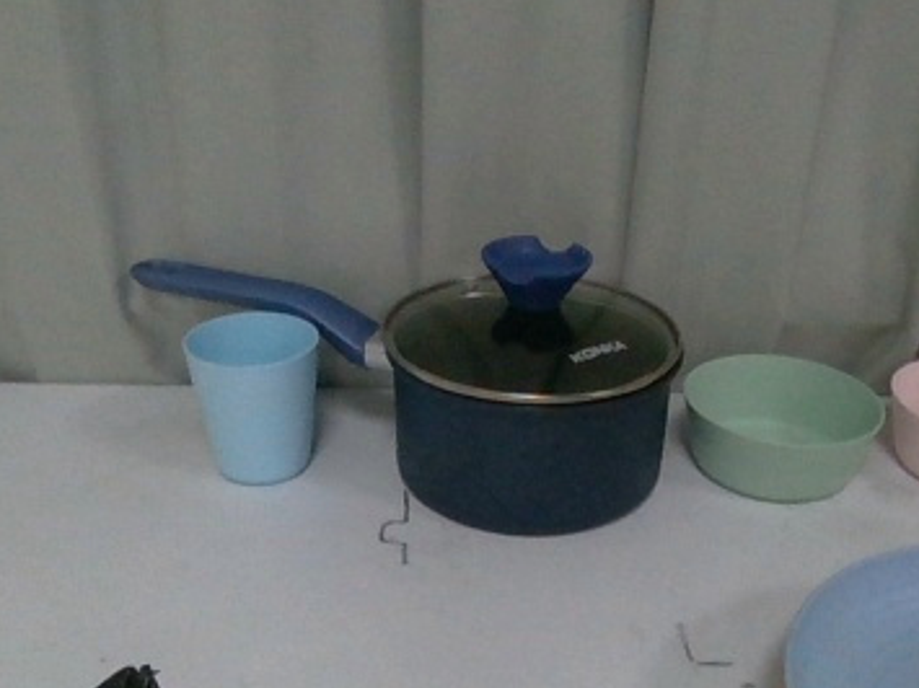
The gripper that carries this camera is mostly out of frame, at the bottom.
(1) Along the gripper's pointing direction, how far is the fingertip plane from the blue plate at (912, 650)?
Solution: 289 millimeters.
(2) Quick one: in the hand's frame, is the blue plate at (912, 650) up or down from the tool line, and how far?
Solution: Down: 244 millimeters.
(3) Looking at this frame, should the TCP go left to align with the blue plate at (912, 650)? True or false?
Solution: False
